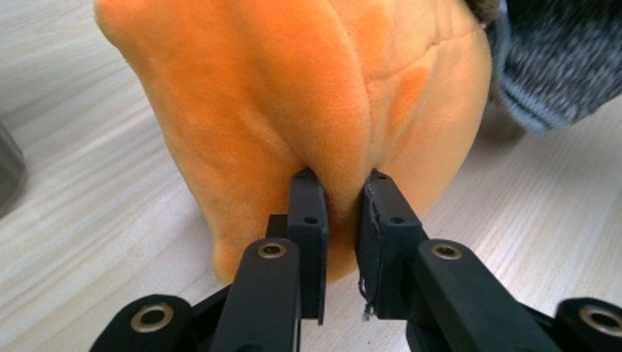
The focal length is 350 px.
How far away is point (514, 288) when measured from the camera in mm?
156

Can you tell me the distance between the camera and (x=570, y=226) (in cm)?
17.9

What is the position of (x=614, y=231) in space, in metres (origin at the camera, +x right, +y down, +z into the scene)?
(0.159, 0.029, 0.181)

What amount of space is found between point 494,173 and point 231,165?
0.522 feet

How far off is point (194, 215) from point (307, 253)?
0.322 feet

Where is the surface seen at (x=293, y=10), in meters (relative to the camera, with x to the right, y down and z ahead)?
(-0.004, -0.036, 0.076)

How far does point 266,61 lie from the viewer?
8.1 cm

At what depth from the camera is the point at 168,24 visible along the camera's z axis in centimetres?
8.2

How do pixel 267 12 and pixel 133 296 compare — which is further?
pixel 133 296

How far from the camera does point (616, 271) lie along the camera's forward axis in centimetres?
16.7

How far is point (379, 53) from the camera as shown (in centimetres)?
8.4

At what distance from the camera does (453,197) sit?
182 mm

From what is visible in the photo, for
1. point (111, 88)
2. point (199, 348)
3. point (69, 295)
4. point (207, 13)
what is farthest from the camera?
point (111, 88)

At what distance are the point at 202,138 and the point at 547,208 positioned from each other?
182 millimetres

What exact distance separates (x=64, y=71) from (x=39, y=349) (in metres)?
0.16

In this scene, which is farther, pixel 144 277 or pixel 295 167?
pixel 144 277

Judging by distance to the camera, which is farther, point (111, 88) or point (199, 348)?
point (111, 88)

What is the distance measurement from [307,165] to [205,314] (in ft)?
0.15

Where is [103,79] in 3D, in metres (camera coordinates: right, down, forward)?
(-0.123, -0.057, 0.203)

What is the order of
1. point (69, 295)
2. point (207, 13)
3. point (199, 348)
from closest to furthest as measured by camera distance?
1. point (199, 348)
2. point (207, 13)
3. point (69, 295)

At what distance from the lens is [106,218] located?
0.504ft

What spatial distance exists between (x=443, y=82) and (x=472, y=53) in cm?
2.6

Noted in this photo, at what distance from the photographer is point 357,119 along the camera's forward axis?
0.08 m
